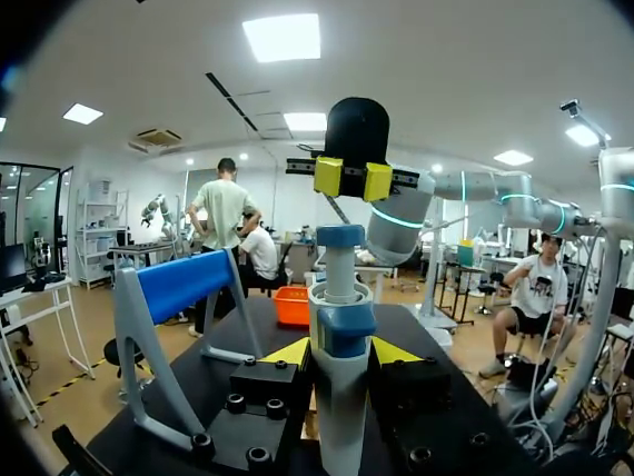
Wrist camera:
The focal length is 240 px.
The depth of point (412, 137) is 345.6 centimetres.
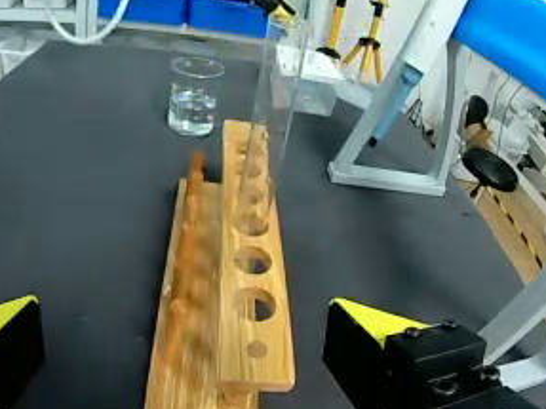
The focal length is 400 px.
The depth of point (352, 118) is 63.3 centimetres.
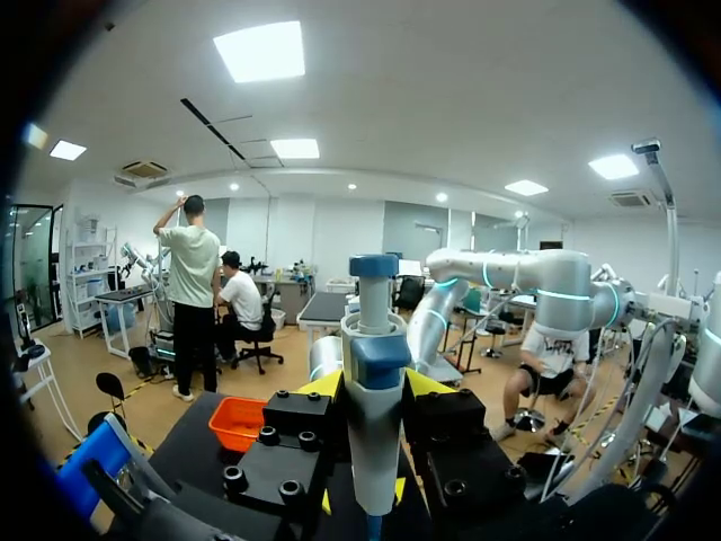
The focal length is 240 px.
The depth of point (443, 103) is 161.1 centimetres.
